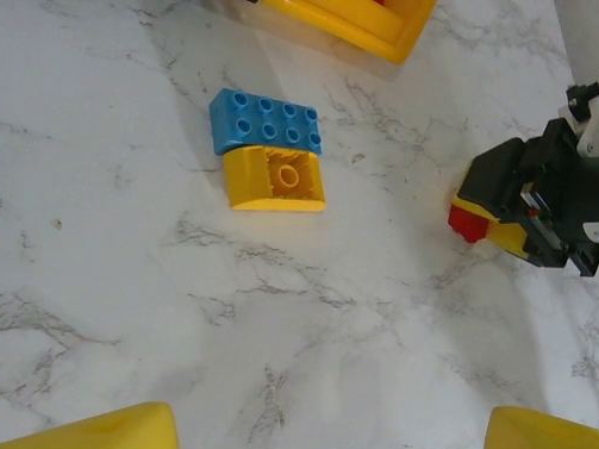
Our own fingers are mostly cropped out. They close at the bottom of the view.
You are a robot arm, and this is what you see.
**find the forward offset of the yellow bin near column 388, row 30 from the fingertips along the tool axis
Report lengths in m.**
0.300

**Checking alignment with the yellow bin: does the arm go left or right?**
right

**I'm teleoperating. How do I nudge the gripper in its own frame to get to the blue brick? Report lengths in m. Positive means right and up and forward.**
[-0.049, 0.025, 0.198]

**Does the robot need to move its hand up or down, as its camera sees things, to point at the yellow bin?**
up

